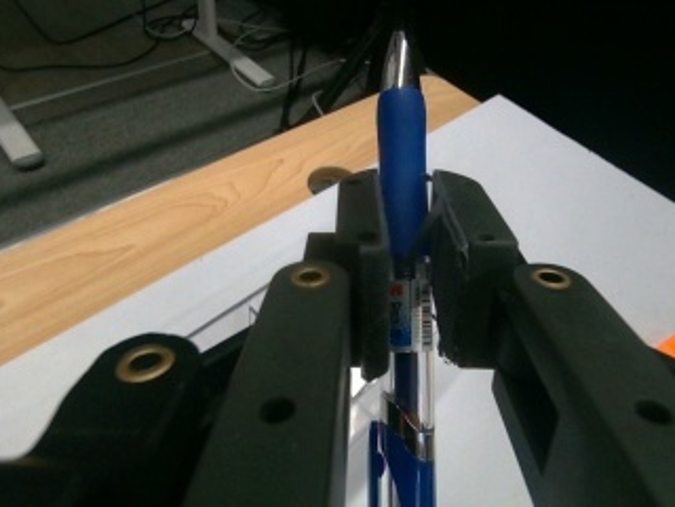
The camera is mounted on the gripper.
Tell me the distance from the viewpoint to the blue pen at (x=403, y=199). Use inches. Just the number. 3.8
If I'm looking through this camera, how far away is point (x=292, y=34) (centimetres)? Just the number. 191.1
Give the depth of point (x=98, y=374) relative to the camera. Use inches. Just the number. 2.5
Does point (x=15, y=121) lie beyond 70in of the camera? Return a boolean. False
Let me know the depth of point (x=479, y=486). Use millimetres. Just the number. 248
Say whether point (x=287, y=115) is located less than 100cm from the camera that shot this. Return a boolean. False
